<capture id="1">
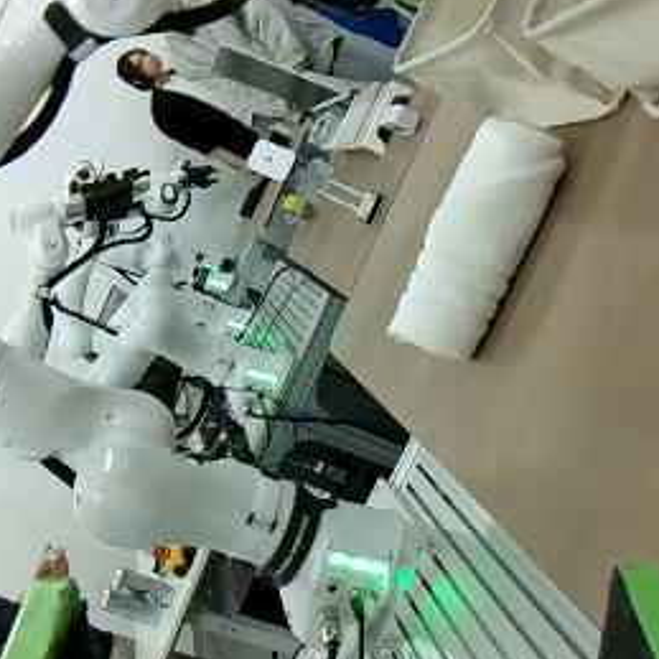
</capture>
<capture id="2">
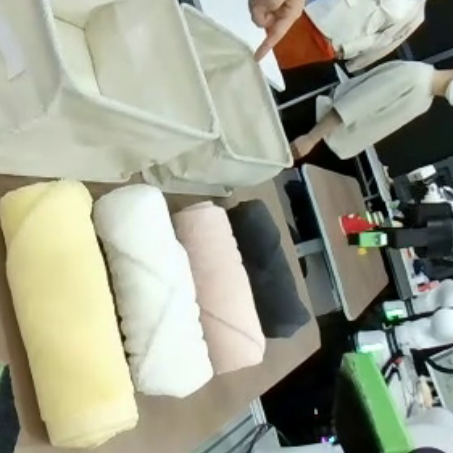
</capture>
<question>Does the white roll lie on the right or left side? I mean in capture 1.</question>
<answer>right</answer>
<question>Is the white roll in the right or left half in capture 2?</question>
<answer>left</answer>
